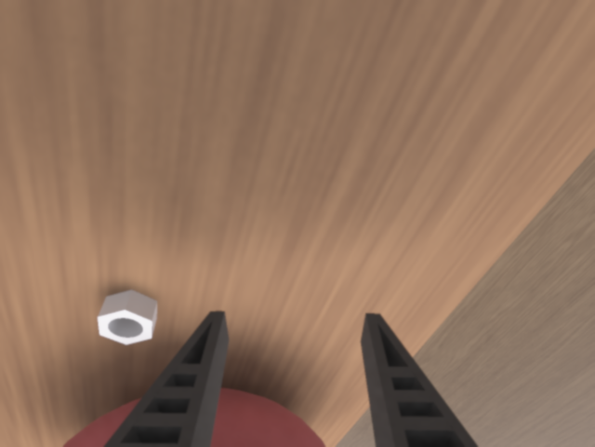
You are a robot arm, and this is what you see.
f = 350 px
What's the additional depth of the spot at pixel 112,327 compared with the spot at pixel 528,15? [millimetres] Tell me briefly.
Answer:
My estimate is 49 millimetres.
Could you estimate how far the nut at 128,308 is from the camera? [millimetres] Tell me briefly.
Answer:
Estimated at 134 millimetres.
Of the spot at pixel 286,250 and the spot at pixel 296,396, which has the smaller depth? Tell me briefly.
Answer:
The spot at pixel 286,250, it seems.
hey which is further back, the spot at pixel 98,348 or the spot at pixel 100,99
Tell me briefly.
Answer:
The spot at pixel 98,348, I'd say.
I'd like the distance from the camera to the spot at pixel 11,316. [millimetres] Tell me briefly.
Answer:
I'd estimate 143 millimetres.
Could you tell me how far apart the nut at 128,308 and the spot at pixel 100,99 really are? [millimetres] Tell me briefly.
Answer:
They're about 77 millimetres apart.
